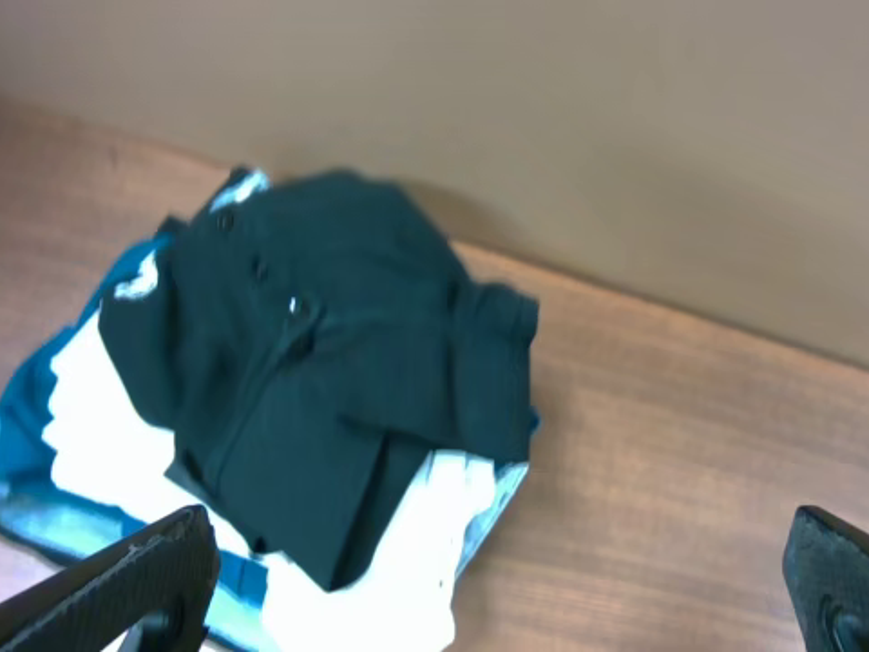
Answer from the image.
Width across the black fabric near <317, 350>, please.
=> 17 centimeters
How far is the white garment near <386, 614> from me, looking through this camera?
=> 28 centimeters
